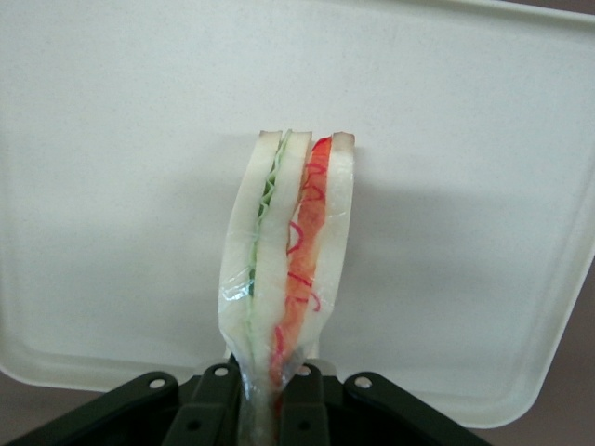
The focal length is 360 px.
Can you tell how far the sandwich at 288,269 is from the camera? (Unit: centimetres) 13
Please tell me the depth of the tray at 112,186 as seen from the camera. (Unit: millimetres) 216
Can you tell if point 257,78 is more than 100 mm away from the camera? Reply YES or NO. YES.
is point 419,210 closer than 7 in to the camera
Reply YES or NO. NO.
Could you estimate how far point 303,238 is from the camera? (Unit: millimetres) 133
